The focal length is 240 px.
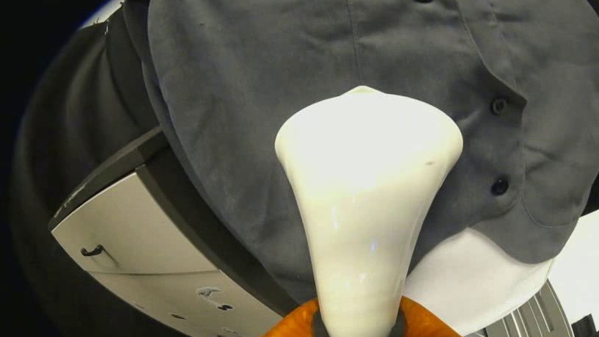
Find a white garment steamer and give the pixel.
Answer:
[364, 191]

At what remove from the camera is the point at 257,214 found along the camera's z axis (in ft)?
0.571

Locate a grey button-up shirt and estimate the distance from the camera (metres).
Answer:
[294,53], 0.138 metres

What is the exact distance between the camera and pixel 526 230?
13.7cm

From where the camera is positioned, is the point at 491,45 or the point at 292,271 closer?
the point at 491,45

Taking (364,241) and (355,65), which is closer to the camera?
(364,241)

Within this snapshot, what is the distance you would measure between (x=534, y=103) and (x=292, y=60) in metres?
0.177

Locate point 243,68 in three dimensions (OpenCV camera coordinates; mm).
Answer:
(-42, -78, 149)

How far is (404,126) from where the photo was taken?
10.6 centimetres

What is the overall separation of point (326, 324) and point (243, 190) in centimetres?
11.5

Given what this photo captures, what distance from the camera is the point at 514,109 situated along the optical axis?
108 mm

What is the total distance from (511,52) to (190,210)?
0.982 feet

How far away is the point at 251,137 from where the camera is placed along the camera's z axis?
0.164 m

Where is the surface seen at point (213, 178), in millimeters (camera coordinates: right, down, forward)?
(-62, 6, 167)

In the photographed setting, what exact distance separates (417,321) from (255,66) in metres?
0.192

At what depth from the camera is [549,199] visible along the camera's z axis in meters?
0.124

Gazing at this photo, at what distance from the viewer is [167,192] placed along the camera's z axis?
189 mm

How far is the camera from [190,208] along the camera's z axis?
0.690 ft

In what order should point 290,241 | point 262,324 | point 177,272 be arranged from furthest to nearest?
1. point 262,324
2. point 177,272
3. point 290,241
